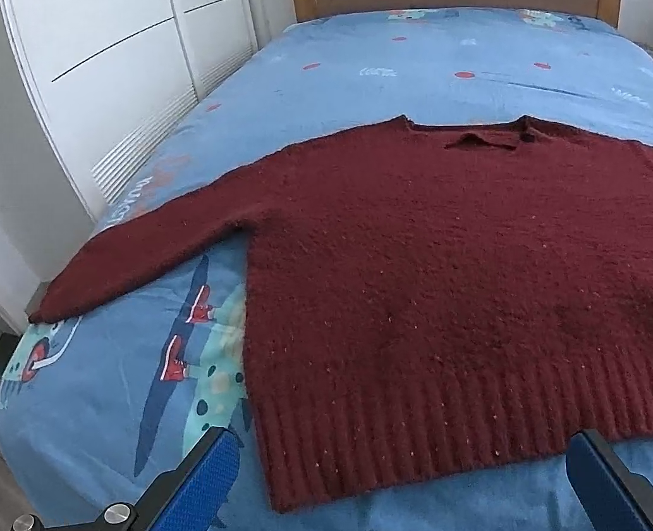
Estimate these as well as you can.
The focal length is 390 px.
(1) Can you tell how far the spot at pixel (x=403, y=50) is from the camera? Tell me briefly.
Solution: About 0.843 m.
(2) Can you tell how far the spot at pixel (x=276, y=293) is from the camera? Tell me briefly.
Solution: About 0.334 m.
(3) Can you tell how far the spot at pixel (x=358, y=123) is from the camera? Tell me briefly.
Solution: About 0.538 m.
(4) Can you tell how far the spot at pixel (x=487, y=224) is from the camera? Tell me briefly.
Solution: About 0.336 m.
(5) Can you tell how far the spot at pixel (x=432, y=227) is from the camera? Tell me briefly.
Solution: About 0.348 m.
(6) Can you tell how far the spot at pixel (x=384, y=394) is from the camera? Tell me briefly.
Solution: About 0.254 m.
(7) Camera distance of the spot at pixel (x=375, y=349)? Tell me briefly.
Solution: 0.278 m, roughly.
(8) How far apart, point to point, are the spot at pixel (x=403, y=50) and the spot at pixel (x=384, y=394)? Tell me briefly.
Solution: About 0.865 m apart.
